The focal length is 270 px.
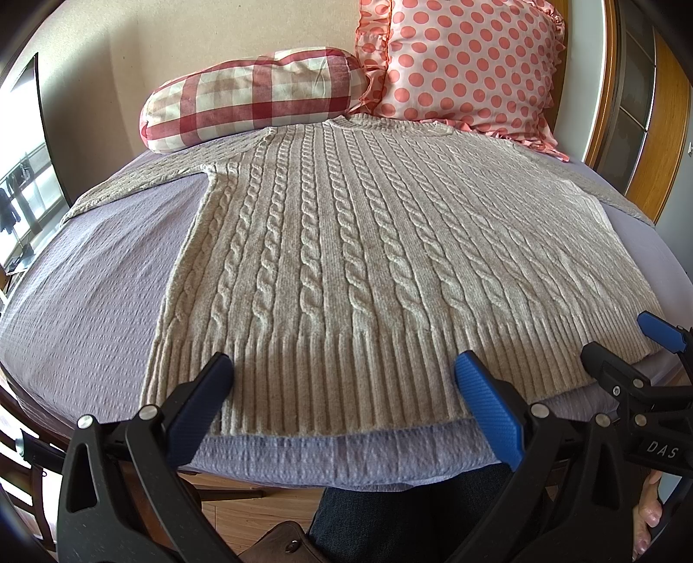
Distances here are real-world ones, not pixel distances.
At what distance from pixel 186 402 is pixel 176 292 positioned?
87 mm

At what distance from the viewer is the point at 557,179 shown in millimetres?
287

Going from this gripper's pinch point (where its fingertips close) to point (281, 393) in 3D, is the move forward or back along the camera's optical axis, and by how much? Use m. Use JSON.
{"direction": "back", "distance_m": 0.026}

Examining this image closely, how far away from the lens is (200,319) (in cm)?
12.7

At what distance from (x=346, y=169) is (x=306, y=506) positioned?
2.782 ft

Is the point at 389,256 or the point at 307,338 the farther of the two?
the point at 389,256

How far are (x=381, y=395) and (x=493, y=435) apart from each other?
0.05 m

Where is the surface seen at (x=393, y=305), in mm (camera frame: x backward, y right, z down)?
(-135, 26, 11)

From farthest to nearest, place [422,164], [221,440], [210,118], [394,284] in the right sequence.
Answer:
[210,118] > [422,164] > [394,284] > [221,440]

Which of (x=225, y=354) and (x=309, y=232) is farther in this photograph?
(x=309, y=232)

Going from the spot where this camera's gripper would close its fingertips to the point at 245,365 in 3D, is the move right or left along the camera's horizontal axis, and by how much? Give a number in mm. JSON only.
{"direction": "left", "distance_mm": 44}

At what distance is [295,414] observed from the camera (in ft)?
0.32

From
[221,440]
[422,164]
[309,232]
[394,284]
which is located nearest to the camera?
[221,440]

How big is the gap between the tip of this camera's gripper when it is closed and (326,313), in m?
0.02

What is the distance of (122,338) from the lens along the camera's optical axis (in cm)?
12.4

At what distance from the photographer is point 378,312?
132 mm

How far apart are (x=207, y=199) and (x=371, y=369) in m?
0.20

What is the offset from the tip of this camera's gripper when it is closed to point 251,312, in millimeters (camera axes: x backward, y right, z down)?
(-1, -47, -20)

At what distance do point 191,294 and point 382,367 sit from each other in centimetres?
11.4

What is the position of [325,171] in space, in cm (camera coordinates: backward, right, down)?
(-25.1, -1.7, -11.3)

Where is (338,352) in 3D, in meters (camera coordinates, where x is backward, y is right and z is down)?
(-0.118, -0.002, 0.031)

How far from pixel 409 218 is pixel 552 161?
0.47m

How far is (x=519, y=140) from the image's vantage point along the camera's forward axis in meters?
0.45

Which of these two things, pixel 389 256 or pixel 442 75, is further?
pixel 442 75

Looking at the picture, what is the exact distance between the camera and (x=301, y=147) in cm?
31.2

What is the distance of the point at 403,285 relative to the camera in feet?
0.48

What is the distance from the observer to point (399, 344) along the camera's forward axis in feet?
0.39
